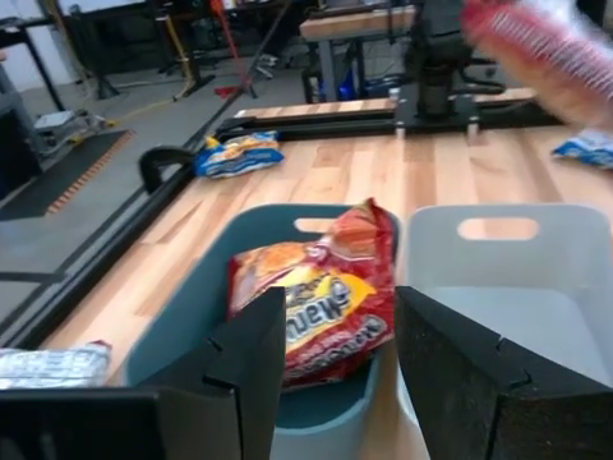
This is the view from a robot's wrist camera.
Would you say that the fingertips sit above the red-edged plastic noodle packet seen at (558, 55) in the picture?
No.
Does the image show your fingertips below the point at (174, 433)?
No.
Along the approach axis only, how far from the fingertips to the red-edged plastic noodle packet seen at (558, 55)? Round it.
About 0.19 meters.
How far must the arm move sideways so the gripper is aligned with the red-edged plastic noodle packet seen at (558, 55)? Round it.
For the red-edged plastic noodle packet seen at (558, 55): 0.16 meters right.
